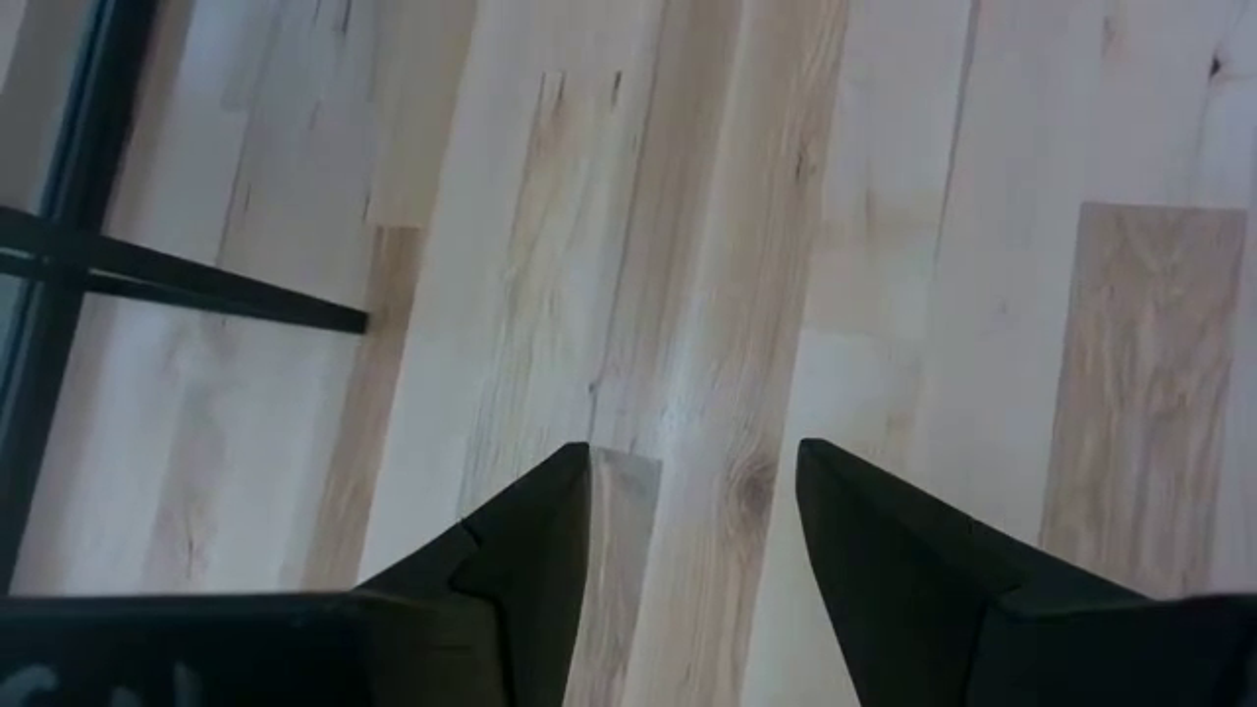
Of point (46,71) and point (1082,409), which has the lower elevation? point (1082,409)
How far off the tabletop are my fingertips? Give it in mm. 136
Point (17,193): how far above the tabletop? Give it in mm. 25
